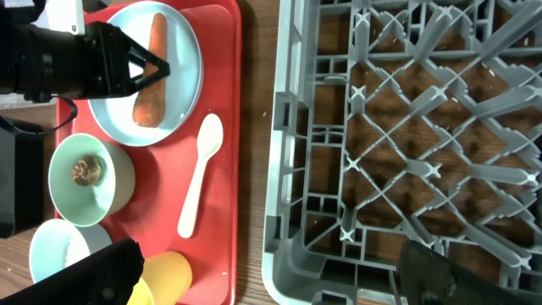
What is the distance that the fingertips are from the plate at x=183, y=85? 30.1 centimeters
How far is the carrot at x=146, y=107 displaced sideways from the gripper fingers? 14.7 centimeters left
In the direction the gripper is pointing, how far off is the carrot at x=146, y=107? 24.5 centimeters
